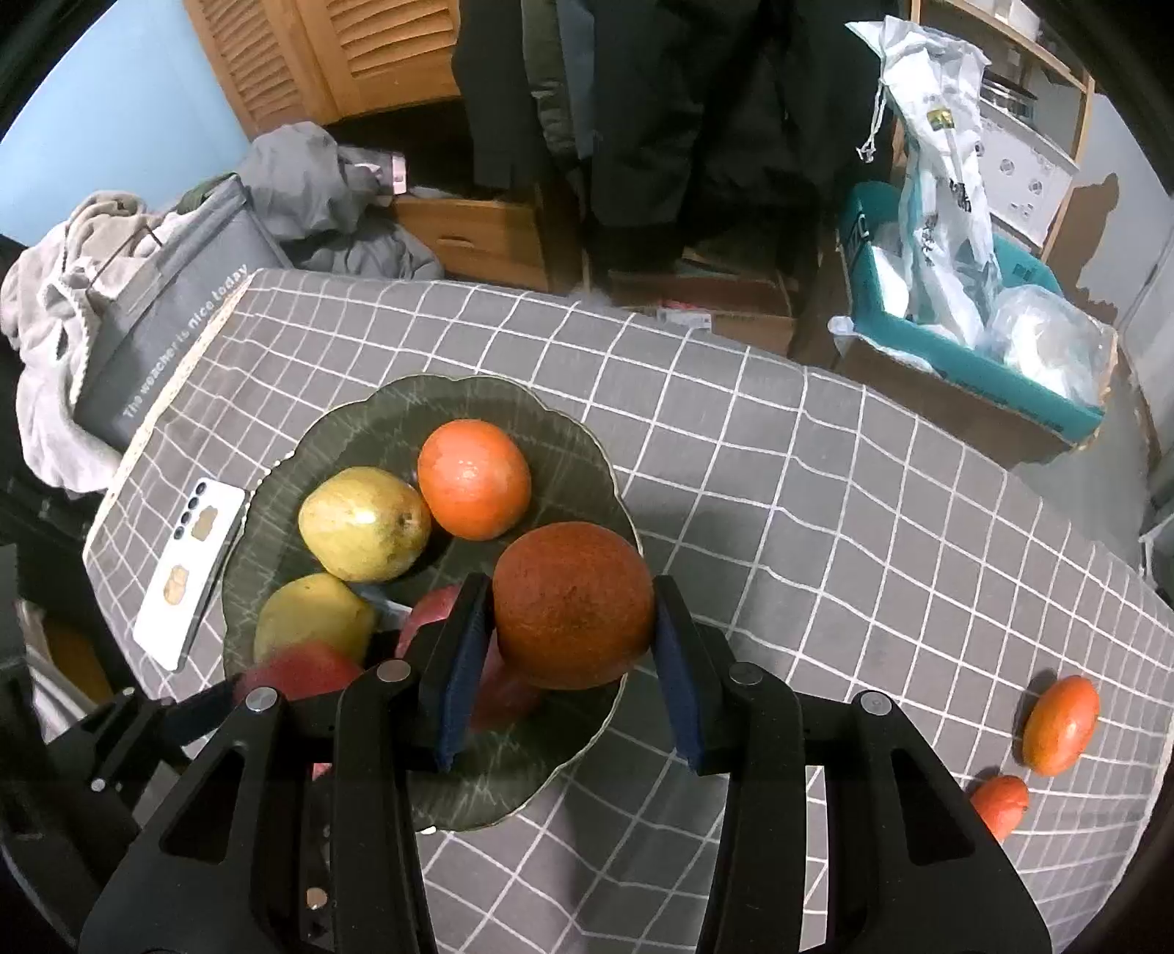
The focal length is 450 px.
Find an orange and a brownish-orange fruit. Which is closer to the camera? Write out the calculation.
Orange: pixel (470, 472), depth: about 21.4 cm
Brownish-orange fruit: pixel (572, 588), depth: about 9.9 cm
Compare the depths: 9.9 < 21.4
Answer: brownish-orange fruit
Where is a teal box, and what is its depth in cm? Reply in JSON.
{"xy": [870, 207], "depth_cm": 36.6}
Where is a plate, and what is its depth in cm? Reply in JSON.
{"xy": [503, 770], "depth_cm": 19.2}
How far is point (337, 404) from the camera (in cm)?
32.1
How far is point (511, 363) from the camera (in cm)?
28.9
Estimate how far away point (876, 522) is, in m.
0.207
